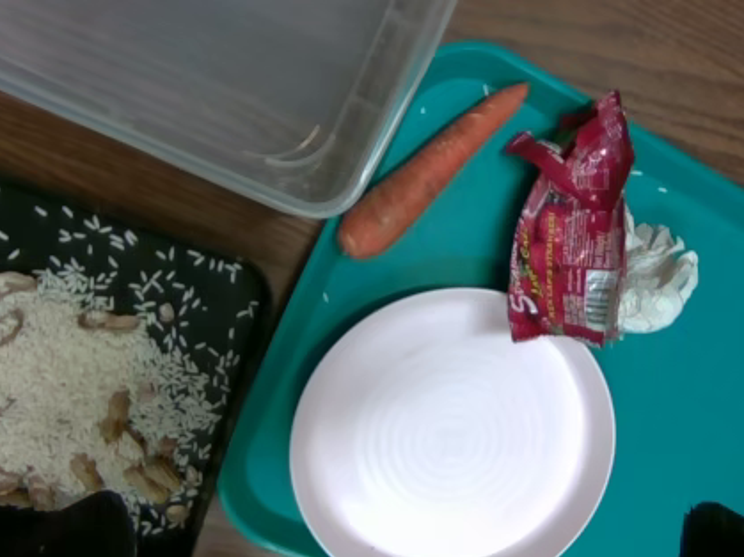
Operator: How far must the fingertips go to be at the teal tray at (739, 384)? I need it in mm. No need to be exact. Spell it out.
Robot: Three hundred forty-eight millimetres
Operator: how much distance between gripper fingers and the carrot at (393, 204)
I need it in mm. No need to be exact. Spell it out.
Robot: Two hundred eighteen millimetres
